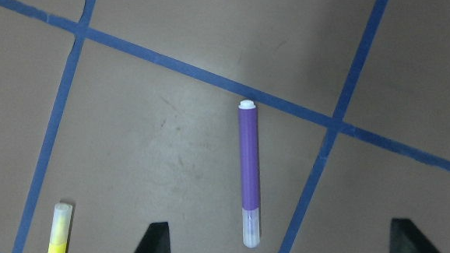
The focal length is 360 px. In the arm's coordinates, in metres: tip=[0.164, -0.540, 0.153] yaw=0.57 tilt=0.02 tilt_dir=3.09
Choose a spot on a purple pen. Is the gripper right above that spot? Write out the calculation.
Purple pen: pixel (248, 118)
Spot straight below the gripper: (268, 142)
Gap right in the image ≈ -0.017 m
Gap up in the image ≈ 0.024 m
Image right, in the arm's axes = (cos(yaw), sin(yaw)) = (cos(0.57), sin(0.57)) = (0.842, 0.540)
Image up, in the arm's axes = (-sin(yaw), cos(yaw)) = (-0.540, 0.842)
Move = gap right · image right + gap up · image up = -0.017 · (0.842, 0.540) + 0.024 · (-0.540, 0.842) = (-0.027, 0.011) m
Goal = tip + move = (0.164, -0.540) + (-0.027, 0.011) = (0.137, -0.529) m
Distance to move = √((-0.027)² + 0.011²) = 0.029 m
Lined up (within 0.02 m)? 0.029 ≥ 0.02, so no
